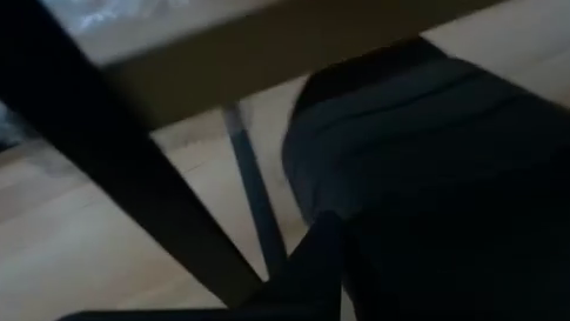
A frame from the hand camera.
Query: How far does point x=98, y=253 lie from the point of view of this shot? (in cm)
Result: 21.5 cm
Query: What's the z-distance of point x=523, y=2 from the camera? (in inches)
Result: 10.4 in
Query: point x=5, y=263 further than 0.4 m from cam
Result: no
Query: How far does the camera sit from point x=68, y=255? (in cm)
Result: 21.9 cm
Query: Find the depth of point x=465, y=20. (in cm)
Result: 26.6 cm
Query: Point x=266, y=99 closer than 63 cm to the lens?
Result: yes
